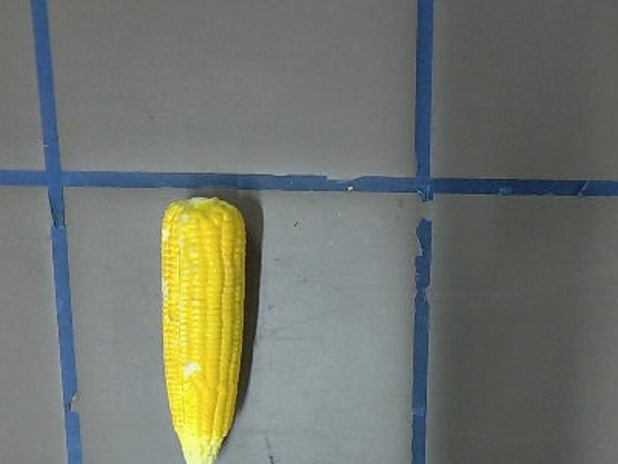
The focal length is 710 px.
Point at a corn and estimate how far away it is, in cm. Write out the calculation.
Location: (204, 233)
Edge pixels: (164, 337), (241, 337)
Span in pixels = 241 - 164 = 77 px
Real span ≈ 4.6 cm
Depth = focal length * real span / span in pixels = 710 * 4.6 / 77 = 42.4 cm
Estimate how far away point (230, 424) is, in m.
0.47
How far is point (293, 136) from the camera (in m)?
0.45
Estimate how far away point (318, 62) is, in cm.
44.4
